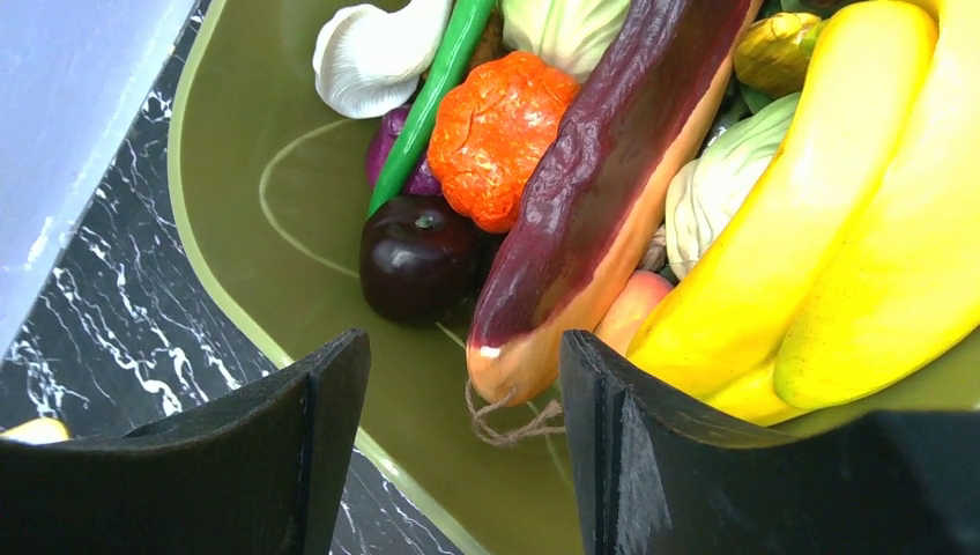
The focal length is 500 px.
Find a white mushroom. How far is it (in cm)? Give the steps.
Position in the image: (376, 45)
Opposite edges: (313, 65), (433, 56)
Size in pixels = sqrt((433 - 313)^2 + (65 - 56)^2) = 120 px
Real size: about 5.4 cm
Distance from the camera = focal length * real size / size in pixels = 500 * 5.4 / 120 = 22.5 cm
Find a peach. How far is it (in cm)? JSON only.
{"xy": [647, 288], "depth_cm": 22.3}
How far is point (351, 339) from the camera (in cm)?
13.2
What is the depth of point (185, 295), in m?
0.439
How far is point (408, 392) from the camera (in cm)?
21.1
